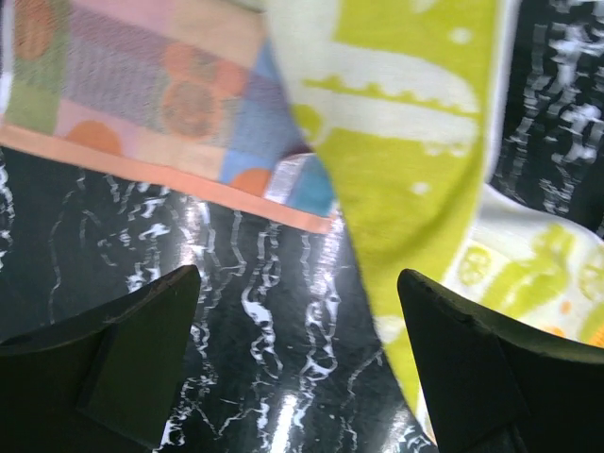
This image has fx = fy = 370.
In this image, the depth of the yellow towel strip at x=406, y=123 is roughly 8.9 in.
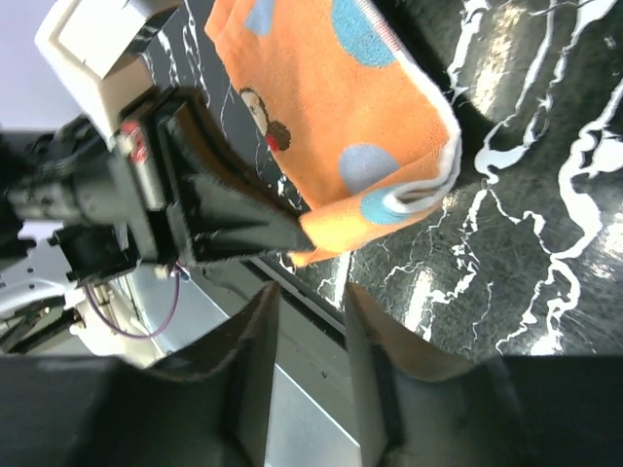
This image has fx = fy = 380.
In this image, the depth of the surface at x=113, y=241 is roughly 19.5 in.
